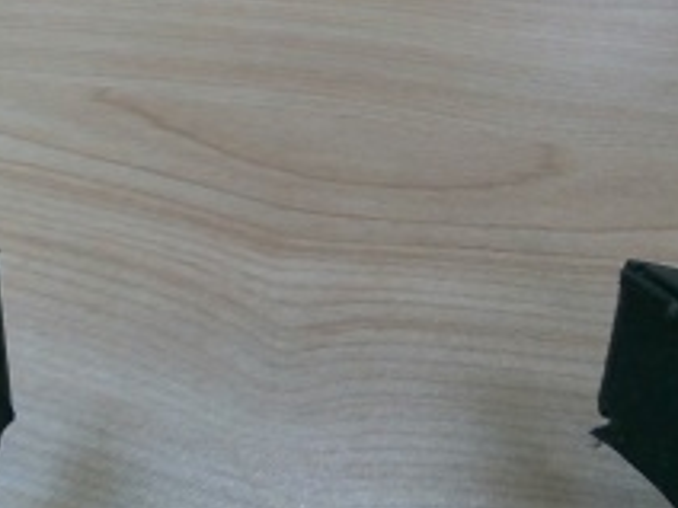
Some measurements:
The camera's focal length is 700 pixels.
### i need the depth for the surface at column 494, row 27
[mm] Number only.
163

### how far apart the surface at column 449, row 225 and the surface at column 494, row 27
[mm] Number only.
55

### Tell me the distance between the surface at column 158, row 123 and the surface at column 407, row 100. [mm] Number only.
53

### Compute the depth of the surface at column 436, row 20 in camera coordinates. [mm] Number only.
163

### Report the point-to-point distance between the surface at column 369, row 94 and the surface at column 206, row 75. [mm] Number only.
36

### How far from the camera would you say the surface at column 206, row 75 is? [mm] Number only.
150

